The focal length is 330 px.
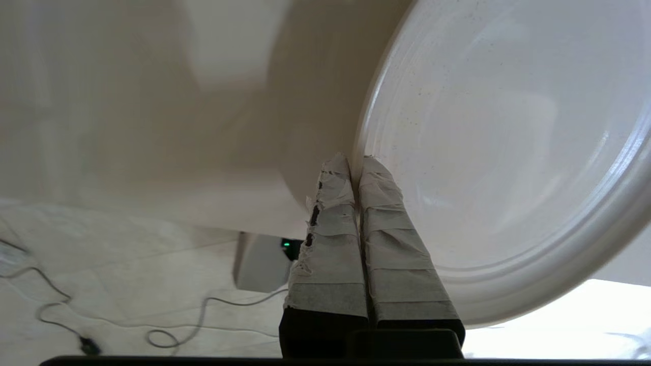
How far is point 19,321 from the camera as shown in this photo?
145.9 cm

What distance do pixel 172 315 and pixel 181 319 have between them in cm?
4.9

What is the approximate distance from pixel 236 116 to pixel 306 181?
51 millimetres

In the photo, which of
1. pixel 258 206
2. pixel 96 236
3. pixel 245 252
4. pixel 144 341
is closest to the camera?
pixel 258 206

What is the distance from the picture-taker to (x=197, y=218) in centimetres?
19.0

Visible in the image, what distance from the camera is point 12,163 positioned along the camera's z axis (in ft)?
0.525

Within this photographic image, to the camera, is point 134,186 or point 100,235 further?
point 100,235

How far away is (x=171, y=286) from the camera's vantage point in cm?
141.7

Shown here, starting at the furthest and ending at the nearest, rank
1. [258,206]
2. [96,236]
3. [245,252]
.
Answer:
[96,236] > [245,252] > [258,206]

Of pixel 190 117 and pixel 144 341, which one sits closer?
pixel 190 117

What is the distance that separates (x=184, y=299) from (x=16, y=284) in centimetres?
67.1

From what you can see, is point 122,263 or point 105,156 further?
point 122,263

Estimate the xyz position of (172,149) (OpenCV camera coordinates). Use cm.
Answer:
(-7.8, -1.9, 16.7)

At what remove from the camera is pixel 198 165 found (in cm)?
17.4

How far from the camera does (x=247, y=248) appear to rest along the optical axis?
1039mm

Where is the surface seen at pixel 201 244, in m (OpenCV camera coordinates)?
(-0.497, 0.225, 1.317)

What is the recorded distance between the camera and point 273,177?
0.182 metres

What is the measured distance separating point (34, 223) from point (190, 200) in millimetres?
1456

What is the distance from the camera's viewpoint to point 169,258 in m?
1.341

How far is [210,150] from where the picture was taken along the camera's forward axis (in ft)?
0.559

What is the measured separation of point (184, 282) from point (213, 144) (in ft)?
4.665

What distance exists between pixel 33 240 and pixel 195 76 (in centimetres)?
155.5

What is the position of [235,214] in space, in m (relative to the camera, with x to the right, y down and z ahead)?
(-0.052, 0.015, 0.191)
